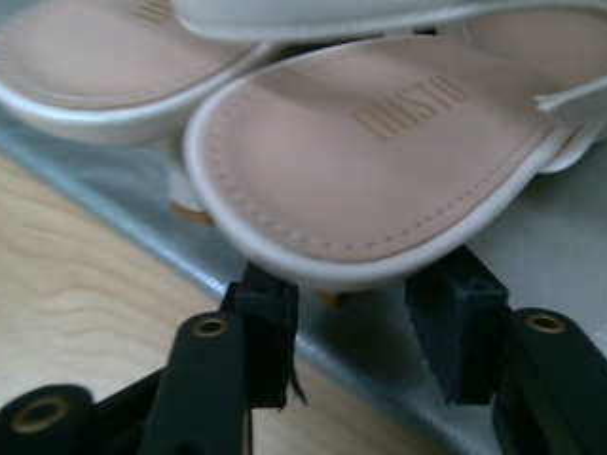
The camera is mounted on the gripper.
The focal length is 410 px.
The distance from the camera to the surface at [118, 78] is 0.082 metres.
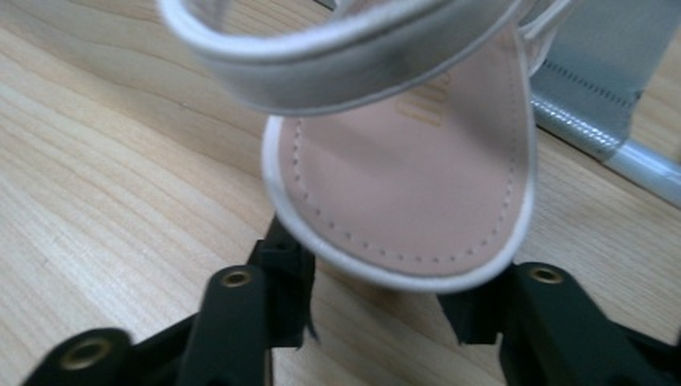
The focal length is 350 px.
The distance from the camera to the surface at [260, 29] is 0.151 metres.
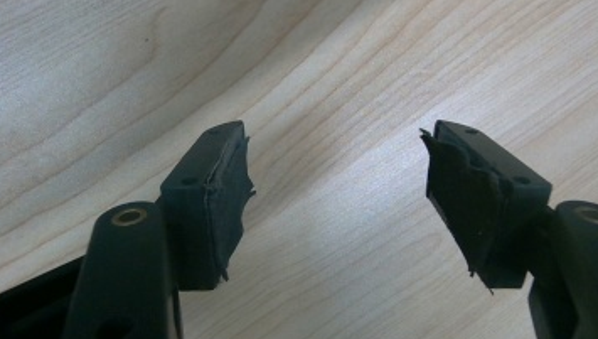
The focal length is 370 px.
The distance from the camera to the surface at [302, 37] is 0.138 metres.
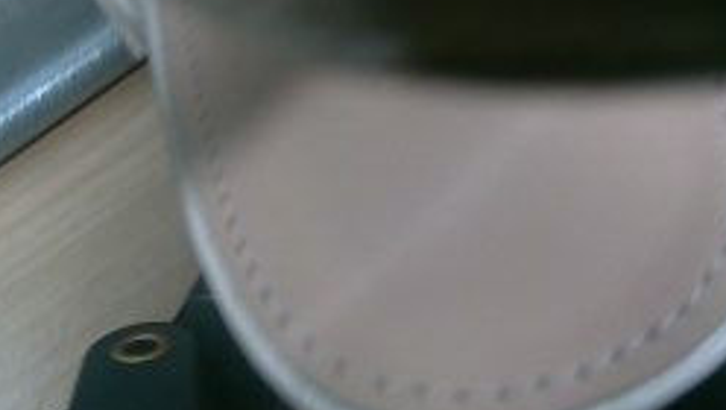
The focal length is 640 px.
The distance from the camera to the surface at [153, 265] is 0.120 metres.
